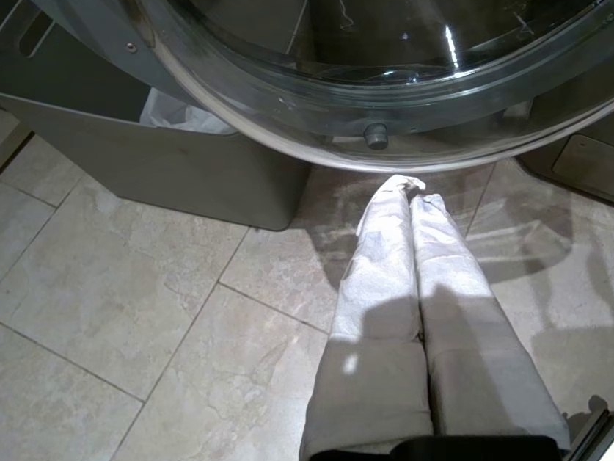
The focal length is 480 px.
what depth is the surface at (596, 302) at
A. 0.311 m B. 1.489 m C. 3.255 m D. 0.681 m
D.
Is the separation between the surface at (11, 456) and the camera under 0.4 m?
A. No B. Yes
A.
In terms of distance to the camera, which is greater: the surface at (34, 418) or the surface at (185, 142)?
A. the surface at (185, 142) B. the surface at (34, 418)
B.
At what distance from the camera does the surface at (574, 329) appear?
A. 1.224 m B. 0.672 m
B.
